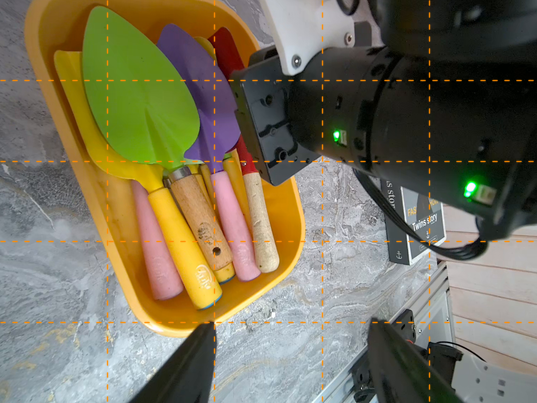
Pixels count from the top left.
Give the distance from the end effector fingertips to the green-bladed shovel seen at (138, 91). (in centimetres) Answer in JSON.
{"result_cm": 17.7}
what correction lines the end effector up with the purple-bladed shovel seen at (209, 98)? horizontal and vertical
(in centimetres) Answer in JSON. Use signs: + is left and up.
{"left_cm": 6.9, "up_cm": 6.5}
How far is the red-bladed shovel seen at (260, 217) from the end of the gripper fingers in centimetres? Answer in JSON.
{"result_cm": 13.7}
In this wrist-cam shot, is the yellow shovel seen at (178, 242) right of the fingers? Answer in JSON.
{"result": false}
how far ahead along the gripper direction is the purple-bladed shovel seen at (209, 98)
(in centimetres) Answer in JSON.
{"result_cm": 15.0}
